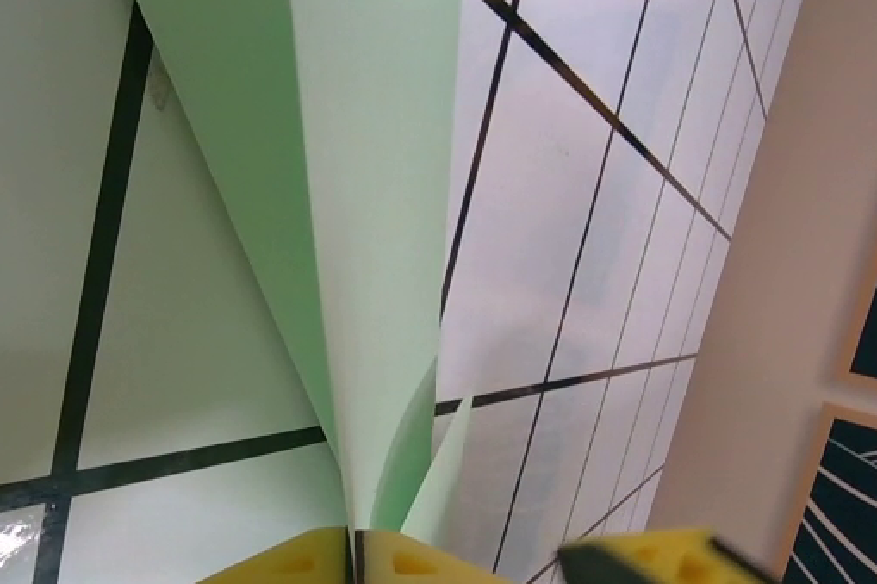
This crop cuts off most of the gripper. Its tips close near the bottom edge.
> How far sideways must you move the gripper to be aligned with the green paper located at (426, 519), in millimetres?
right 22 mm
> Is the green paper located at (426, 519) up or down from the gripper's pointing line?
down
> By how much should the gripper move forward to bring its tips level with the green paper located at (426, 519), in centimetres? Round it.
8 cm
